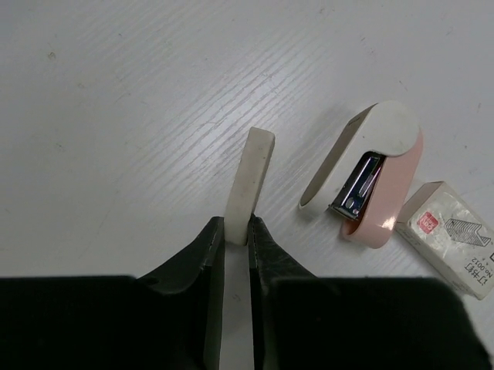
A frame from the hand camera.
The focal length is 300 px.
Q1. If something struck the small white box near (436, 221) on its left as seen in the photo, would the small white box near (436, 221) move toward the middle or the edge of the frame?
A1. the edge

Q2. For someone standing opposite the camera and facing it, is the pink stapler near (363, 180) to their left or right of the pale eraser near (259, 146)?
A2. left

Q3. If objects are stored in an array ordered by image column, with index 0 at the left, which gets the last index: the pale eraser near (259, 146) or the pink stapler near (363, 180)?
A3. the pink stapler

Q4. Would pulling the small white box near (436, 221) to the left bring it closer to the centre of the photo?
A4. yes

